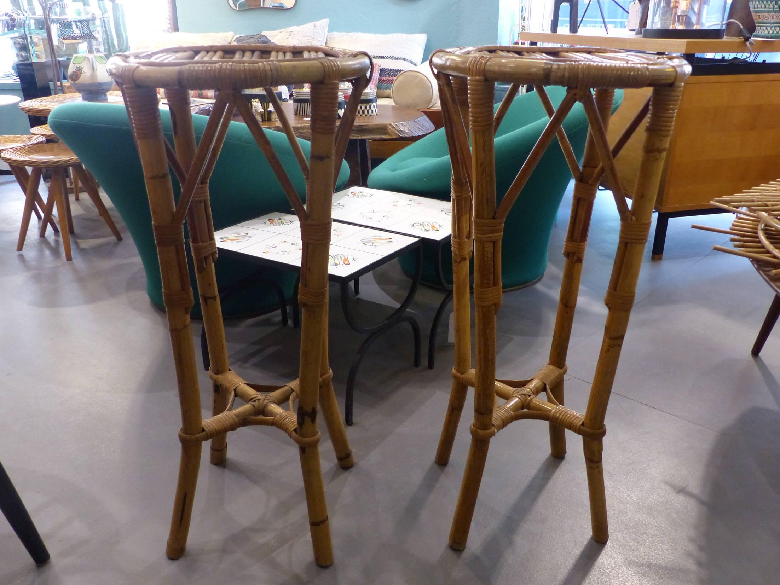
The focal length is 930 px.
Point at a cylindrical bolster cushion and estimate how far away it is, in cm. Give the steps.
Location: (416, 88)
Edges: (390, 93), (437, 84)
Apparent size = sqrt((437 - 390)**2 + (93 - 84)**2) = 48 px
Actual size ~ 18.2 cm
Depth = focal length * actual size / apparent size = 930 * 18.2 / 48 = 352.6 cm
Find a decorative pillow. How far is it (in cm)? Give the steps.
Location: (385, 53)
Edges: (328, 40), (421, 61)
Apparent size = sqrt((421 - 328)**2 + (61 - 40)**2) = 95 px
Actual size ~ 41.6 cm
Depth = focal length * actual size / apparent size = 930 * 41.6 / 95 = 407.2 cm
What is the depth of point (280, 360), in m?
2.355
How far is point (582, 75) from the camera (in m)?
1.567
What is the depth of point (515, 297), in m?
2.647
